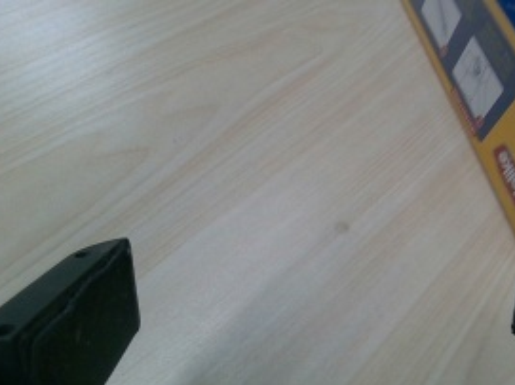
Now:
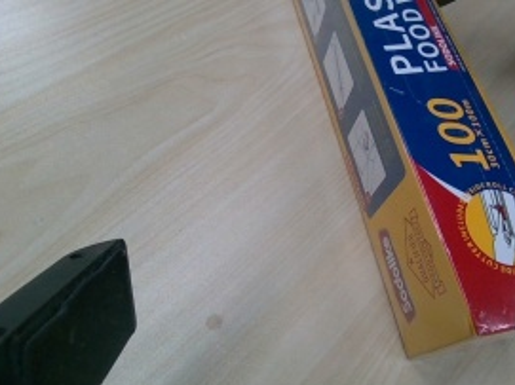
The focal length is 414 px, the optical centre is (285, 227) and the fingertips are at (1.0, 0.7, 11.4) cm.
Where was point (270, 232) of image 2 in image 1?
[386, 154]
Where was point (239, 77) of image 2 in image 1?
[341, 27]
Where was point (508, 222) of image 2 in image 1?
out of view
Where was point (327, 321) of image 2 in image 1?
[448, 232]
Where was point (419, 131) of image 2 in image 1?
out of view
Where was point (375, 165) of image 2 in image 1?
[488, 86]
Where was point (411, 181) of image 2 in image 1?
out of view
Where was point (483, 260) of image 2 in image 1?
out of view
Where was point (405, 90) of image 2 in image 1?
out of view
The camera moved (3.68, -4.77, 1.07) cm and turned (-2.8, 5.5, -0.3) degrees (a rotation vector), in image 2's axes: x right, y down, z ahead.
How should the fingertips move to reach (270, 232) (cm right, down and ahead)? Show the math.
In image 1: (386, 154)
Lens distortion: small
Without the rotation = (386, 154) rotated by (2.8, -5.5, 0.3) degrees = (346, 135)
Shift in y = 135 − 232 = -97 px
Pixels from centre = 135 − 227 = -92 px
Depth = (focal length × move down − pixels from centre × move ahead) ÷ shift = (414 × (-4.77) − (-92) × 1.07) ÷ (-97) = (-1974.78 − (-98.44)) ÷ (-97) = -1876.34 ÷ (-97) = 19.3 cm
Right of the camera = (x − centre x) × depth ÷ focal length = (270 − 285) × 19.3 ÷ 414 = -0.7 cm
Down from the camera = (y − centre y) × depth ÷ focal length = (232 − 227) × 19.3 ÷ 414 = 0.2 cm
From the fingertips = (right, down, depth) − fingertips = (-0.7, 0.2, 19.3) − (1.0, 0.7, 11.4) = (-1.7, -0.5, 7.9) cm
If I closed now, would that point be between the fingertips? no
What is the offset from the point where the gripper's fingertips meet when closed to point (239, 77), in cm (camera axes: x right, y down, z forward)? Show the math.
In image 1: (341, 27)
Lens distortion: small
Without the rotation = (341, 27) rotated by (2.8, -5.5, 0.3) degrees = (303, 3)
Shift in y = 3 − 77 = -74 px
Pixels from centre = 3 − 227 = -224 px
Depth = (focal length × move down − pixels from centre × move ahead) ÷ shift = (414 × (-4.77) − (-224) × 1.07) ÷ (-74) = (-1974.78 − (-239.68)) ÷ (-74) = -1735.1 ÷ (-74) = 23.4 cm
Right of the camera = (x − centre x) × depth ÷ focal length = (239 − 285) × 23.4 ÷ 414 = -2.6 cm
Down from the camera = (y − centre y) × depth ÷ focal length = (77 − 227) × 23.4 ÷ 414 = -8.5 cm
From the fingertips = (right, down, depth) − fingertips = (-2.6, -8.5, 23.4) − (1.0, 0.7, 11.4) = (-3.6, -9.2, 12.0) cm
If I closed now, would that point be between the fingertips? no
